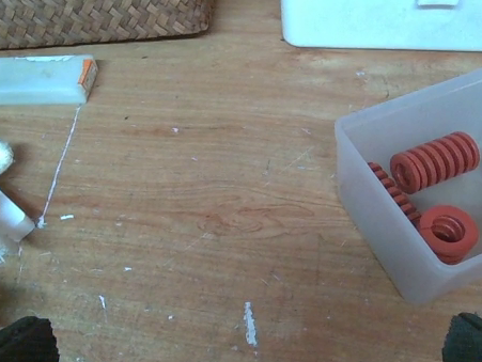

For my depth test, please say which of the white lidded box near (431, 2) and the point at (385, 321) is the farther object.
Probably the white lidded box near (431, 2).
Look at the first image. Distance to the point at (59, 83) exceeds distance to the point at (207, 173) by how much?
5.0 cm farther.
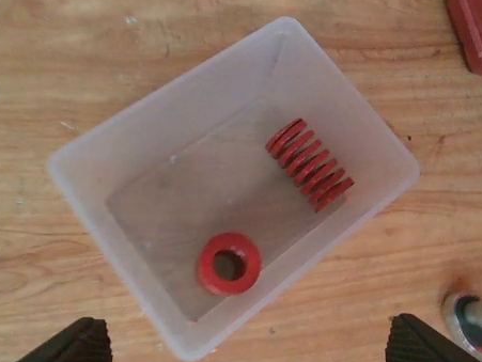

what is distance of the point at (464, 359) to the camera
About 6.8 cm.
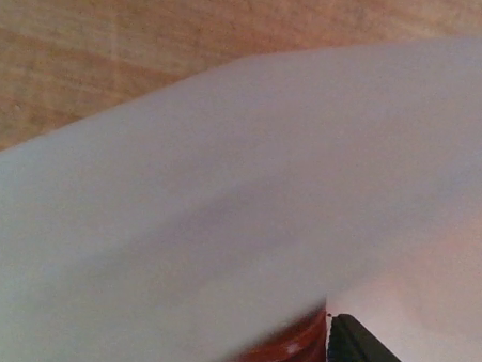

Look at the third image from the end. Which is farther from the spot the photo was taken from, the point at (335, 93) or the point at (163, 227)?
The point at (335, 93) is the more distant one.
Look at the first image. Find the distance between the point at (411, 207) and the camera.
The point at (411, 207) sits about 25.6 cm away.
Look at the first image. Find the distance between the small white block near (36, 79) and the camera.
It's roughly 37.8 cm from the lens.
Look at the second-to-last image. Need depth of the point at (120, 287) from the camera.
Roughly 23.7 cm from the viewpoint.
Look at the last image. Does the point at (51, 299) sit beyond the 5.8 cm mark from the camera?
yep
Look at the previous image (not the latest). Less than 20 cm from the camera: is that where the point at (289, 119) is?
nope
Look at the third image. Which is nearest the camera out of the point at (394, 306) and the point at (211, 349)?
Should be the point at (211, 349).
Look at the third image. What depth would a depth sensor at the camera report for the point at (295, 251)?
It's roughly 9.8 cm from the lens.
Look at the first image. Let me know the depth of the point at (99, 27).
Estimated at 40.3 cm.
